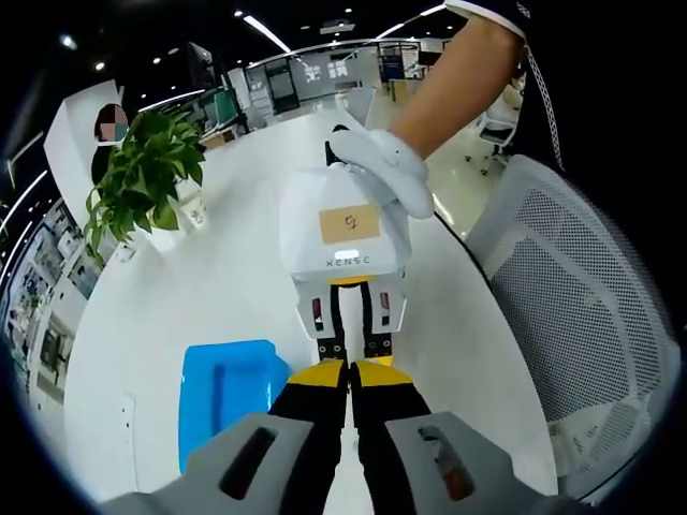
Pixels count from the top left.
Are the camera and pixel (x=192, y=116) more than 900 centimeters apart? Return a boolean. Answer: False
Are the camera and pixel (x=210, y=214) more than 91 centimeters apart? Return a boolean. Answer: False
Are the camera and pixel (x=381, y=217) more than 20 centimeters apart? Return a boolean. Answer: False
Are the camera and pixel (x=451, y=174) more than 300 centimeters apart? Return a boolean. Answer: False
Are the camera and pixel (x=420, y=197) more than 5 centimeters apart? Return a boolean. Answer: True
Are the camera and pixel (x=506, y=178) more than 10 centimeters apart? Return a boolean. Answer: True
